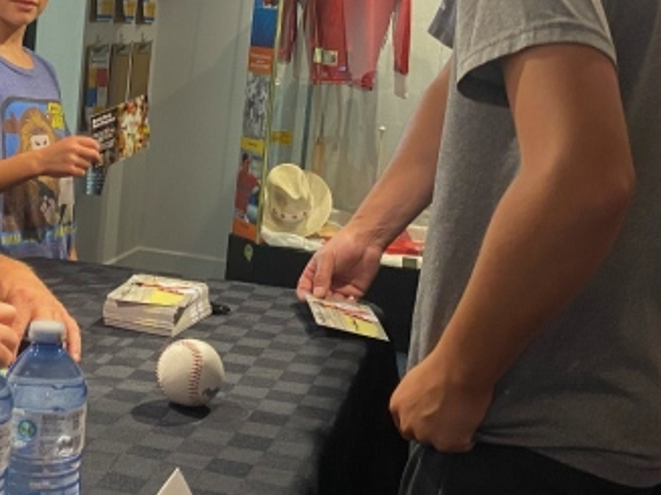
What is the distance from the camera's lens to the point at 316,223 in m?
5.31

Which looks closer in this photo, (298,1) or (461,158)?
(461,158)

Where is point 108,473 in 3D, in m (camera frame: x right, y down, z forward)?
(-0.23, 0.24, 1.29)

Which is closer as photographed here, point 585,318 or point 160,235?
point 585,318

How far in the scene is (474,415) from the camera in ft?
3.99

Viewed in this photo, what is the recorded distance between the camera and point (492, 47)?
1153 mm

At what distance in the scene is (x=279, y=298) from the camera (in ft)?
7.43

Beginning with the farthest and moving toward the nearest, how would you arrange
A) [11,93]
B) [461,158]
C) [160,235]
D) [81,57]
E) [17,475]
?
[160,235] → [81,57] → [11,93] → [461,158] → [17,475]

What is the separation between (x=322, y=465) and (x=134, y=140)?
4.20 feet

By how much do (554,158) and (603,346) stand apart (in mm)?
215

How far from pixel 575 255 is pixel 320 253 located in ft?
3.54

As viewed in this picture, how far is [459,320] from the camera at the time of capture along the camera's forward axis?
1.19m

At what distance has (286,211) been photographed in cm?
527

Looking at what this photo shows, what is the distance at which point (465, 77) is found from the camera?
121 centimetres

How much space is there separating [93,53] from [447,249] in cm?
420

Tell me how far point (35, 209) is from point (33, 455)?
1676mm

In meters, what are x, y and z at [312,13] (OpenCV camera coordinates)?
(-0.08, -1.01, 5.30)

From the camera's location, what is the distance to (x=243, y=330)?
1.99 meters

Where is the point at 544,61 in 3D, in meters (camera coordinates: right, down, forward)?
(0.19, -0.17, 1.12)

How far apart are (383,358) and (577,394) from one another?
0.88 meters

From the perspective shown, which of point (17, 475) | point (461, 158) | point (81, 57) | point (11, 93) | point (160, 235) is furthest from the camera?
point (160, 235)

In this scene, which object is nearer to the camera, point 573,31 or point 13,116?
point 573,31

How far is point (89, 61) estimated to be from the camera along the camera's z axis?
519 cm
